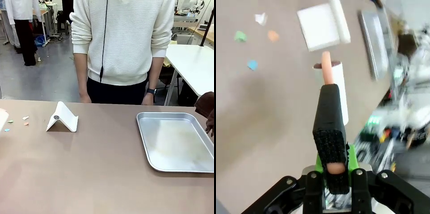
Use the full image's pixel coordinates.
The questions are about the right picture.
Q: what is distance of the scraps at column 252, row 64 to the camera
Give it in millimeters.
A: 276 millimeters
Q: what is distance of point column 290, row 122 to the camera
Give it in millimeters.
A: 354 millimeters
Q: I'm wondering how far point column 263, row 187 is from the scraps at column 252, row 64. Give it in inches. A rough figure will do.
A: 9 inches
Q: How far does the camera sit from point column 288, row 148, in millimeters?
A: 345 millimeters
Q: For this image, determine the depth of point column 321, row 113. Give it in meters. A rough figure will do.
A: 0.11 meters
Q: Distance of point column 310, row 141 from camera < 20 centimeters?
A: no
